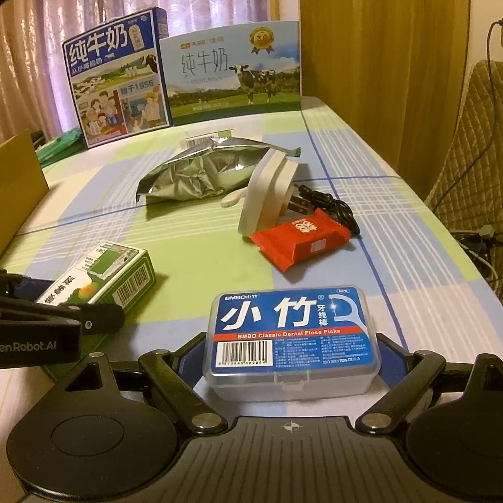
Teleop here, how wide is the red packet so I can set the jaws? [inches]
1.2
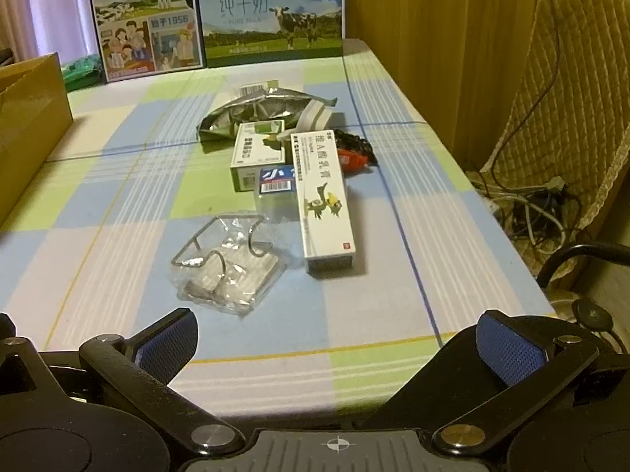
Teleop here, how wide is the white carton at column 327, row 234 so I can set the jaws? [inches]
1.6
